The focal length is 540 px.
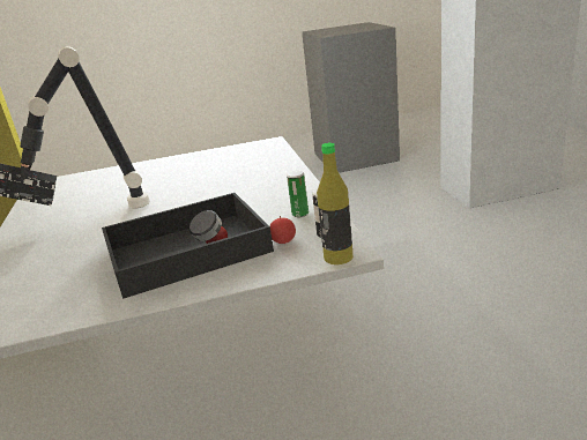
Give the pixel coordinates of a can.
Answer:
(205, 225)

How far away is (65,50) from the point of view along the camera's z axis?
1.604m

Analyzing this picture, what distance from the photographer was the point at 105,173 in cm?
223.6

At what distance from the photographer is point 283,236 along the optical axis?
1.448 meters

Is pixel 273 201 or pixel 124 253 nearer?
pixel 124 253

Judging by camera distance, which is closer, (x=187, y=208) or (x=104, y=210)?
(x=187, y=208)

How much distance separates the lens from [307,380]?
6.234 ft

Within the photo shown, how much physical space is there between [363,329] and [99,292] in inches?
43.54

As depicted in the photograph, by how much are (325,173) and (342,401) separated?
0.889 meters

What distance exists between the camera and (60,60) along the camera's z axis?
1608 mm

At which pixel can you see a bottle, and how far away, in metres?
(334, 211), 1.284 metres

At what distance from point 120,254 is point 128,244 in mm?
55

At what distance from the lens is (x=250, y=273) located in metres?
1.362

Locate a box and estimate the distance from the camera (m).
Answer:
(21,188), 1.696 m

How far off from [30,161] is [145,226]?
0.419 m

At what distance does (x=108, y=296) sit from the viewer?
1.345m

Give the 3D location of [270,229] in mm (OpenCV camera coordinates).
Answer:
(-61, 25, 1461)

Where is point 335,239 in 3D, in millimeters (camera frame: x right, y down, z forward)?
(104, 48, 1316)

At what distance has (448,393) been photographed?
1758mm
